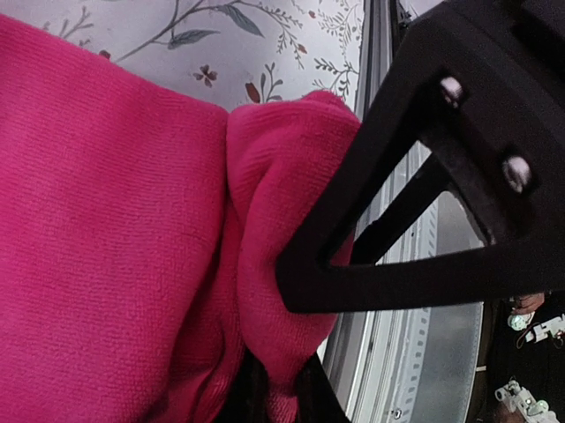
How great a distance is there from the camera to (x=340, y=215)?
0.226ft

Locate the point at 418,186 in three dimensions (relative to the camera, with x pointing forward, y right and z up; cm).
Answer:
(10.7, 5.3, 0.8)

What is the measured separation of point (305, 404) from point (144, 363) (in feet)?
0.14

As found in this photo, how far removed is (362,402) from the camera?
0.17 metres

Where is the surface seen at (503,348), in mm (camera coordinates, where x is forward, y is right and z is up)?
(654, 665, -420)

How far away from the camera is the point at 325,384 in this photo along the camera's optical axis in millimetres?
69

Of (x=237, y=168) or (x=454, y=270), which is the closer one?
(x=454, y=270)

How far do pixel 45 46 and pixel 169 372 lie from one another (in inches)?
4.10

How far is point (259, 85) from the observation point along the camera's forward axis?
13.8 cm

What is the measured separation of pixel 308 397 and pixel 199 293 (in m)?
0.04

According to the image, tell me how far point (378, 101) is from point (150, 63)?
8.6cm

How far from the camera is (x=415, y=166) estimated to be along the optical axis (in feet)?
0.88

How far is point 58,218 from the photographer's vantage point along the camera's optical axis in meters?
0.07

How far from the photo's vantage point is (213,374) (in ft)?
0.27

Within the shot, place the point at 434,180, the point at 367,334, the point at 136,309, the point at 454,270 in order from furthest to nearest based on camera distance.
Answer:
the point at 367,334
the point at 434,180
the point at 136,309
the point at 454,270

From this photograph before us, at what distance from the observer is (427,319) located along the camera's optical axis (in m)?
0.26

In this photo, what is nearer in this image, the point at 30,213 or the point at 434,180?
the point at 30,213

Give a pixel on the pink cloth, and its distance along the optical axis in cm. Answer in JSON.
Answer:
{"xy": [106, 220], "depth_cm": 7.4}
